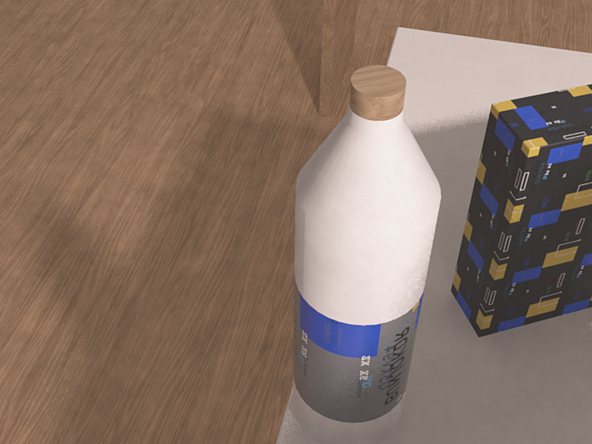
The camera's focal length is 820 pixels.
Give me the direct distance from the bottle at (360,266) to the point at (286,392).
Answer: In the real scene, the bottle at (360,266) and the point at (286,392) are separated by 132.3 cm, point to point.
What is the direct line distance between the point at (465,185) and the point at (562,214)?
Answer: The distance separating the point at (465,185) and the point at (562,214) is roughly 22.9 cm.
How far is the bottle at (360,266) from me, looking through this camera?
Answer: Along the camera's viewing axis, the bottle at (360,266) is 48.4 cm out.
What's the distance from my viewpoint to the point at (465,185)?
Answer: In this image, the depth of the point at (465,185) is roughly 84.9 cm.
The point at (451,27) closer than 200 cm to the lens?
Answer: No
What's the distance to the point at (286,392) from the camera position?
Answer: Seen from the camera, the point at (286,392) lies at a depth of 176.1 cm.
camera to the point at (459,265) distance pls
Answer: The point at (459,265) has a depth from the camera of 71.5 cm.
